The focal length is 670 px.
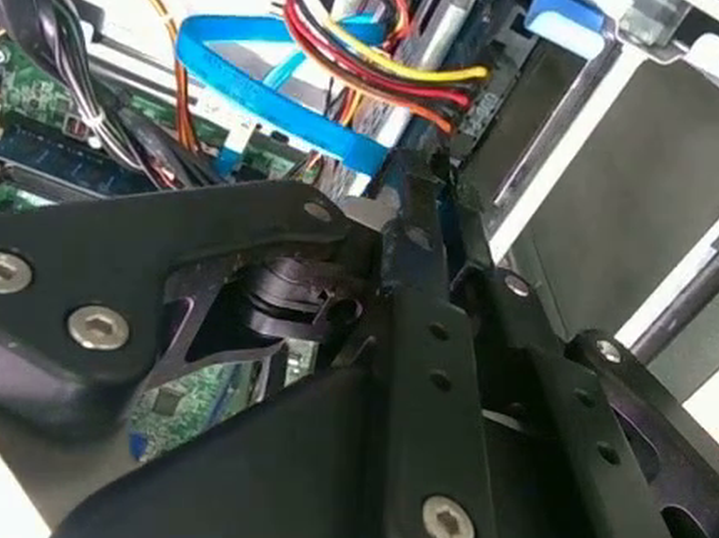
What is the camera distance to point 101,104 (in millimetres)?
234

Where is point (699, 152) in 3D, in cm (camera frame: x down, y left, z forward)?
(-3.5, -10.4, 19.7)

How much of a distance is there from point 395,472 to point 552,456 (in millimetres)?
28

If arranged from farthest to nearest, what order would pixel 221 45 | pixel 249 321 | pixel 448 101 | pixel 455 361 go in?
1. pixel 221 45
2. pixel 448 101
3. pixel 249 321
4. pixel 455 361

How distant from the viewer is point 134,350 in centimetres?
7.1

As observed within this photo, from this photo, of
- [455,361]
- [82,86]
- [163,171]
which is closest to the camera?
[455,361]

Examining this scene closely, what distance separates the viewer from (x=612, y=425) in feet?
0.295

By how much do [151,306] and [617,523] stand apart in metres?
0.057

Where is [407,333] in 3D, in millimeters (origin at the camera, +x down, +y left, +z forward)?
(8, -6, 88)

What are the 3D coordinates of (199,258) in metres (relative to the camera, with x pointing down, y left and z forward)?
(-0.001, 0.021, 0.088)

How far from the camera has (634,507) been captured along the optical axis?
0.077 m

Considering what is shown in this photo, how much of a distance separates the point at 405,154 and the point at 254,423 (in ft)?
0.298

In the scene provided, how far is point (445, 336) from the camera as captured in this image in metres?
0.092

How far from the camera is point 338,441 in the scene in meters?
0.076

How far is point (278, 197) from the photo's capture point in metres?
0.109

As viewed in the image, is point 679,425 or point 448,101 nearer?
point 679,425

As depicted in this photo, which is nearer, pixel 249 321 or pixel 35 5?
pixel 249 321

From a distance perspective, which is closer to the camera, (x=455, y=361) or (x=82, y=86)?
(x=455, y=361)

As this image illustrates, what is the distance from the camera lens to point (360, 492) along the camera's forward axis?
70mm

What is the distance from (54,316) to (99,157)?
0.848 feet

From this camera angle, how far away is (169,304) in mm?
94

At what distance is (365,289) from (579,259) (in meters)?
0.161

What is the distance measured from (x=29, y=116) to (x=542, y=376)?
0.287 m
